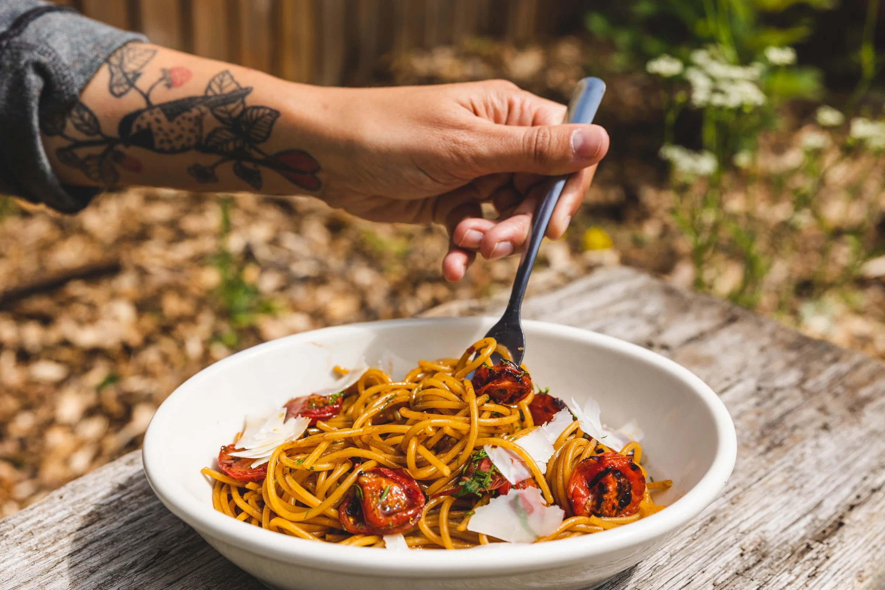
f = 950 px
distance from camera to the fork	20.3in
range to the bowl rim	13.4in
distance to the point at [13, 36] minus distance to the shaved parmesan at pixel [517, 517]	6.9in
